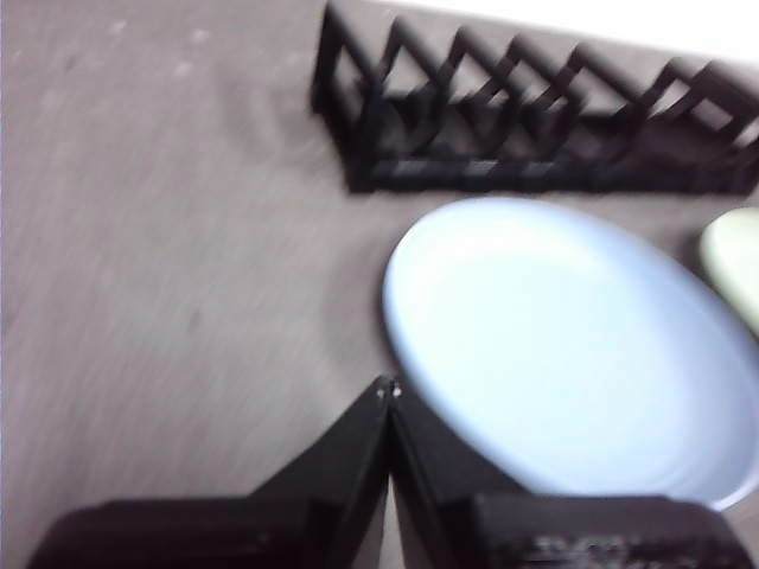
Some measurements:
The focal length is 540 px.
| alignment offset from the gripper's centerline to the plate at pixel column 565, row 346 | Right 9.6 cm; down 6.2 cm. |
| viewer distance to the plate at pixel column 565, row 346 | 29.2 cm. |
